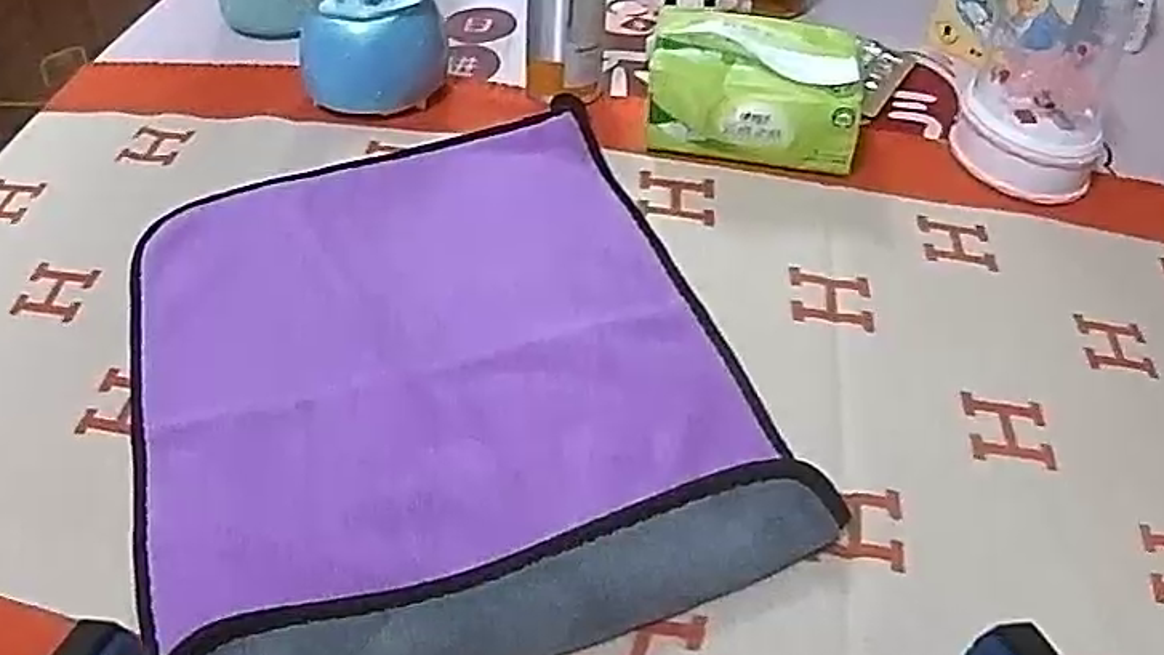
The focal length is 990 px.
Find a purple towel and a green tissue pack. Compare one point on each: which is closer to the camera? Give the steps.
Purple towel: at (425, 378), depth ≈ 47.3 cm
Green tissue pack: at (753, 96), depth ≈ 57.4 cm
Comparison: 47.3 < 57.4
Closer: purple towel
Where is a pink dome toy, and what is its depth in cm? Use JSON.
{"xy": [1035, 74], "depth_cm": 55.9}
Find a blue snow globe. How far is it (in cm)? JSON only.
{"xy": [364, 13], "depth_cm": 60.1}
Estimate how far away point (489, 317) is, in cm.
50.2
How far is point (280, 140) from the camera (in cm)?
62.9
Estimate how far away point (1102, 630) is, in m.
0.374
